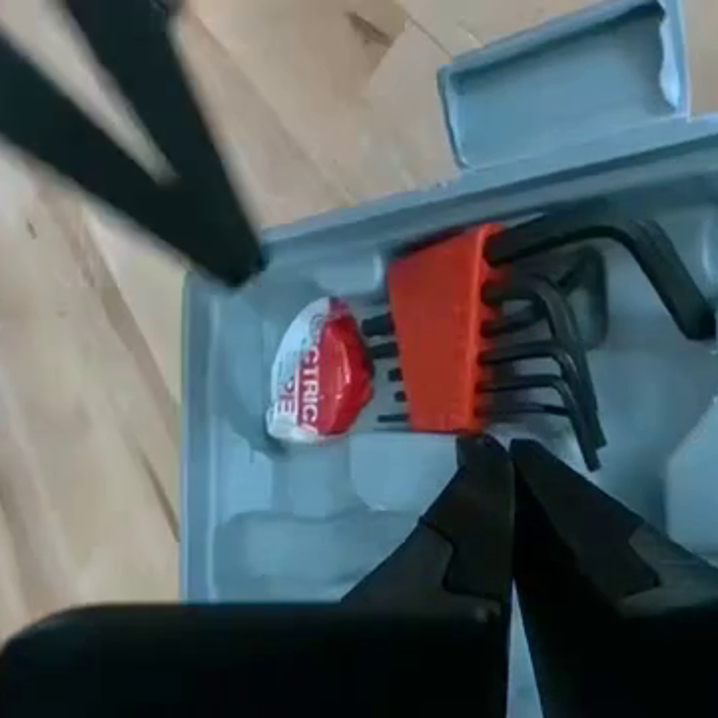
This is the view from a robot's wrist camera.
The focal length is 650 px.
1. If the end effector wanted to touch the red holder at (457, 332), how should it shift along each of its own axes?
left 1.0 cm; up 2.1 cm; forward 1.1 cm
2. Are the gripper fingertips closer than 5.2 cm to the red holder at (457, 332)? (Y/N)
Y
